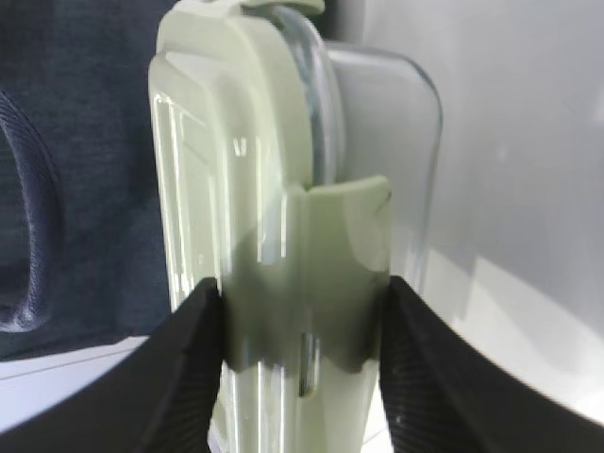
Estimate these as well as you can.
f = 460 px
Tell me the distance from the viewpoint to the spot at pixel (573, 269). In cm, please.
10.5 centimeters.
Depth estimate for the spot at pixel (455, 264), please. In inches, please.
5.5 inches.
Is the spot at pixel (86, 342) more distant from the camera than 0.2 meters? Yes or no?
Yes.
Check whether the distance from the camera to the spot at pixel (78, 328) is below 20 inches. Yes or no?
Yes.
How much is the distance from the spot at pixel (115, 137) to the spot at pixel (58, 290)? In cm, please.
8.8 centimeters.
